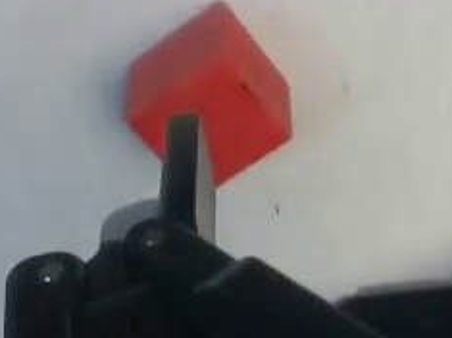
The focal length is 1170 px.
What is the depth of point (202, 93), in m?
0.46
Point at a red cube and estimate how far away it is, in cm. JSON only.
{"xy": [208, 68], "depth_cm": 45.1}
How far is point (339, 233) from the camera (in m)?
0.56
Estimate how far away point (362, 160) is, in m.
0.54
